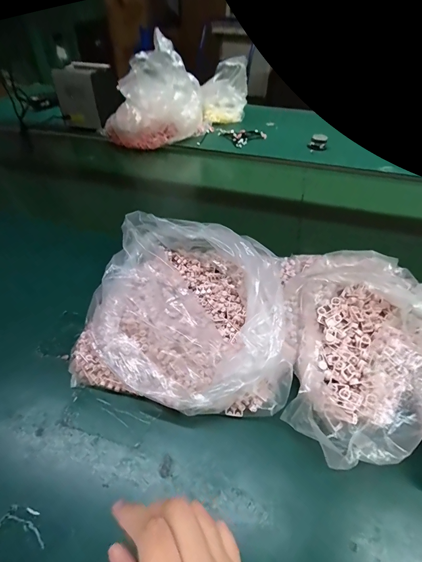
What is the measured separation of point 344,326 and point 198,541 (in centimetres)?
29.8

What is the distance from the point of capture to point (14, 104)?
2.401ft

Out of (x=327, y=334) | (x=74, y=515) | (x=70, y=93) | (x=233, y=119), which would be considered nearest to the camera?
(x=74, y=515)

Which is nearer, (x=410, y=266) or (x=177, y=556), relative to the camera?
(x=177, y=556)

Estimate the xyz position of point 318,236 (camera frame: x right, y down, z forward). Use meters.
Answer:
(0.224, -0.092, 0.622)

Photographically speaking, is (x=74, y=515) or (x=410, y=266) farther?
(x=410, y=266)

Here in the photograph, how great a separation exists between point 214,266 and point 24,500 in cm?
34.4

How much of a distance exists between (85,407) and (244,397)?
7.19 inches

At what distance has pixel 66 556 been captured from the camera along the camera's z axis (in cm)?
26.3

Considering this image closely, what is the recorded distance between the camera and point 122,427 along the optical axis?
1.071 ft

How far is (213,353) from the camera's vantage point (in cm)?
31.4

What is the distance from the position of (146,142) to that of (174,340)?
26.04 inches

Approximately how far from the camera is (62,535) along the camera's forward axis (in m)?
0.27

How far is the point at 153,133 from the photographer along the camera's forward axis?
2.690 ft

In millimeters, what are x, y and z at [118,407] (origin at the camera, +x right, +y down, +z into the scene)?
(-106, 144, 339)

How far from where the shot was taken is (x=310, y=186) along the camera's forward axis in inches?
29.47

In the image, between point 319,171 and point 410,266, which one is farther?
point 319,171

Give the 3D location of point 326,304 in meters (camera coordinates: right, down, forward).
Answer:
(0.157, 0.032, 0.406)

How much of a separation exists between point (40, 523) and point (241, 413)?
211mm

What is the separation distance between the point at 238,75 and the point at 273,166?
0.32m

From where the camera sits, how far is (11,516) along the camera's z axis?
10.79 inches

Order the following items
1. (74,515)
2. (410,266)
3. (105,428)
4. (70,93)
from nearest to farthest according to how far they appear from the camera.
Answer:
(74,515), (105,428), (410,266), (70,93)

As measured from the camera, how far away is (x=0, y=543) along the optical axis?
0.854 ft
